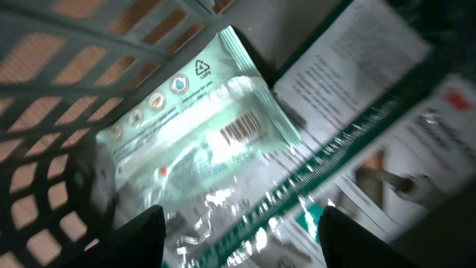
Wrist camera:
### Which is smaller in the real world: the pale green wipes pack or the small barcode?
the small barcode

### From the pale green wipes pack at 209,121 to the small barcode at 243,129: what is the 3D move in camera-relative left/right, up/down and forward/back? Report lengths in mm. Roughly is fine.
right: 22 millimeters / down: 5 millimeters / back: 3 millimeters

